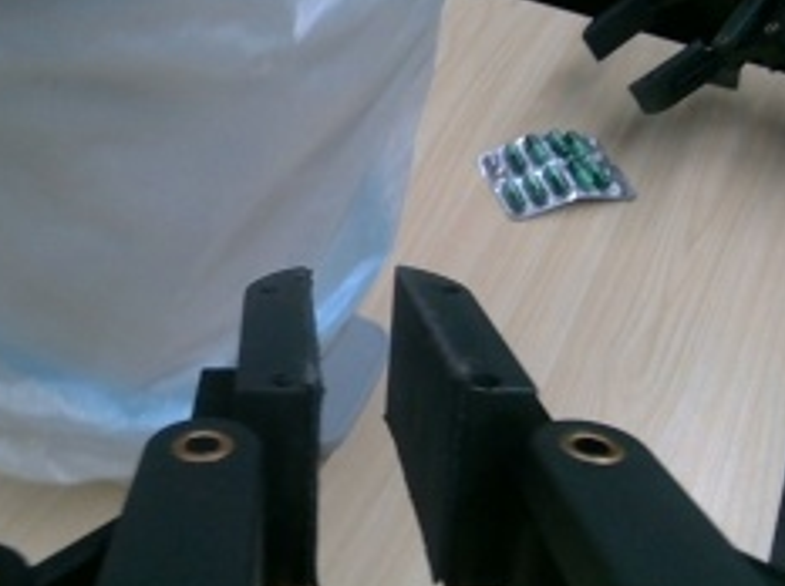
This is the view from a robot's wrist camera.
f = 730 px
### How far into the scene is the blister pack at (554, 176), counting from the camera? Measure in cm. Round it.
42 centimetres

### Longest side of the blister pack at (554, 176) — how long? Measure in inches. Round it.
3 inches

